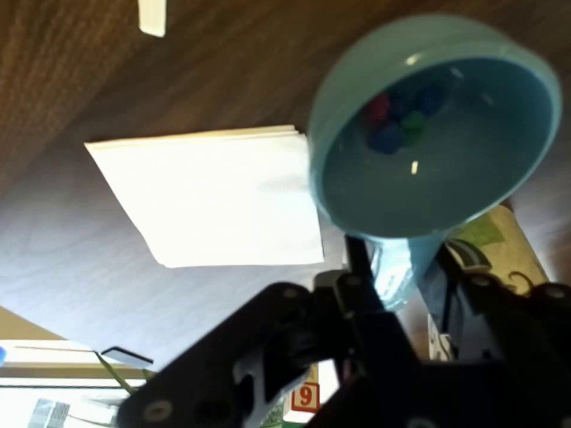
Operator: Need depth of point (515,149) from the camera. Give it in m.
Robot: 0.107 m.
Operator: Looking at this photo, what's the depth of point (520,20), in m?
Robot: 0.184 m.
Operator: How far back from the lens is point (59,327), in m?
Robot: 0.444 m.
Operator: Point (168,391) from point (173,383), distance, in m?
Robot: 0.002 m.
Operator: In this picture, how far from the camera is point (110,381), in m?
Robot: 1.011 m.
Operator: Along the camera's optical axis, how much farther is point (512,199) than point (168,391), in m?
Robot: 0.181 m.
